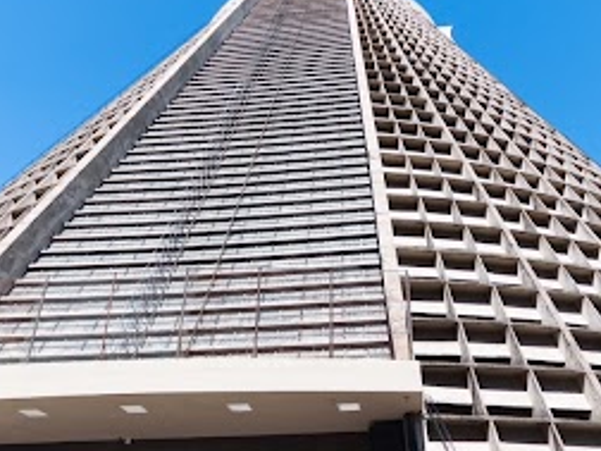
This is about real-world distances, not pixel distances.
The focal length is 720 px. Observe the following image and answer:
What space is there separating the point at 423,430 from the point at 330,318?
3576mm

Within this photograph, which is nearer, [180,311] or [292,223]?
[180,311]

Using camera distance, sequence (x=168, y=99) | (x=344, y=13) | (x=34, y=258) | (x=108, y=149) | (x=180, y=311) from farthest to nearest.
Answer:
(x=344, y=13), (x=168, y=99), (x=108, y=149), (x=34, y=258), (x=180, y=311)

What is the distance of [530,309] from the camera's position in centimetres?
1910

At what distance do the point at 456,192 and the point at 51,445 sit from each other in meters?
15.1

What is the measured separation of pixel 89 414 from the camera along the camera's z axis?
15634mm

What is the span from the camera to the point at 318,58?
126 ft

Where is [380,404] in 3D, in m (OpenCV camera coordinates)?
(1.69, 3.69, 14.92)

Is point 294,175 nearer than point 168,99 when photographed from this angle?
Yes

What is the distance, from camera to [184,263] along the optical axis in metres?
20.5

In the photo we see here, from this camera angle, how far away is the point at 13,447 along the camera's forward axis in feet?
60.0

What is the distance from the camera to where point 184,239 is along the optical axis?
2179 cm

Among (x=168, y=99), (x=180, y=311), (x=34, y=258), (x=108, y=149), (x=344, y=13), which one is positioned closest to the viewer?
(x=180, y=311)

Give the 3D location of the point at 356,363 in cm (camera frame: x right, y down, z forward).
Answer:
(116, 277, 1454)

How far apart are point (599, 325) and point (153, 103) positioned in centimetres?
2155

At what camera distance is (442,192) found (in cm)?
2441

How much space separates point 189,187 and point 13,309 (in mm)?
7683

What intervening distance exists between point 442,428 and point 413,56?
29.3 m

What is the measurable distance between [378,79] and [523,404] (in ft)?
69.9

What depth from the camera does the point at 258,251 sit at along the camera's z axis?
68.6 feet

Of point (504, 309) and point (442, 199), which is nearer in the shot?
point (504, 309)

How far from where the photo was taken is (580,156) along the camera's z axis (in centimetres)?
3502

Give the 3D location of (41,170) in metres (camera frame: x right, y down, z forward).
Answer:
(-10.83, -2.36, 30.78)
